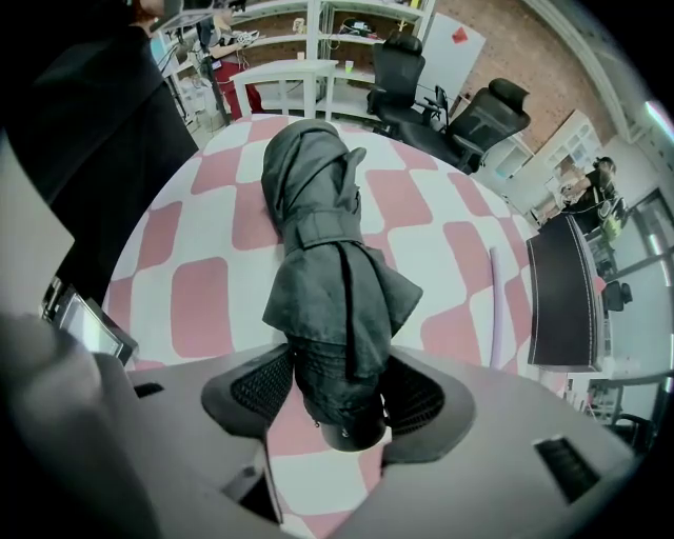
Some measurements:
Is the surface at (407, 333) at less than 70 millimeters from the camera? no
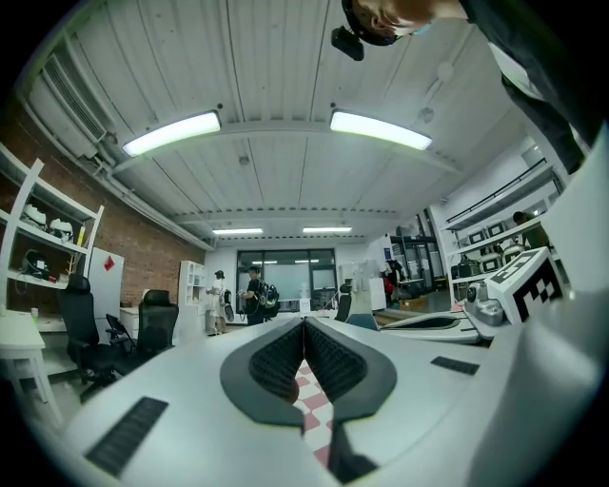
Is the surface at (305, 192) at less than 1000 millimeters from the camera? no
